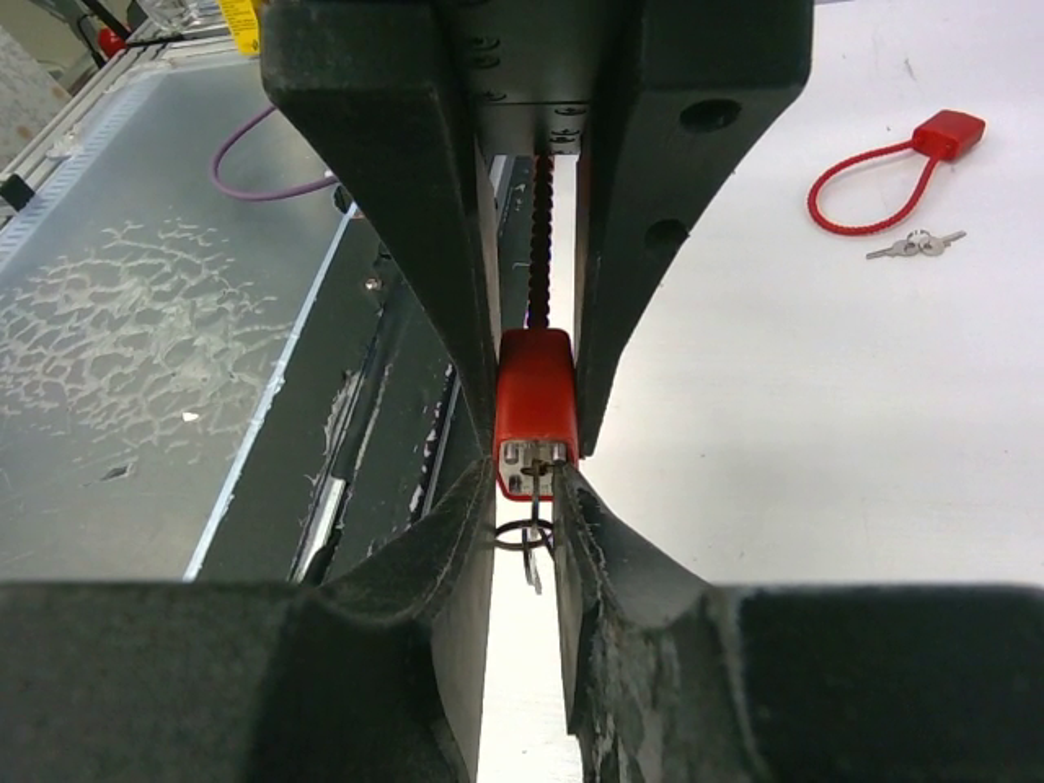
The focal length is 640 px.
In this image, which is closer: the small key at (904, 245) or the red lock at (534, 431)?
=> Measured from the camera, the closer of the small key at (904, 245) and the red lock at (534, 431) is the red lock.
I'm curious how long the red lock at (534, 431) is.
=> Physically, the red lock at (534, 431) is about 1.5 inches in length.
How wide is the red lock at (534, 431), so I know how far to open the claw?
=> The width across the red lock at (534, 431) works out to 0.7 inches.
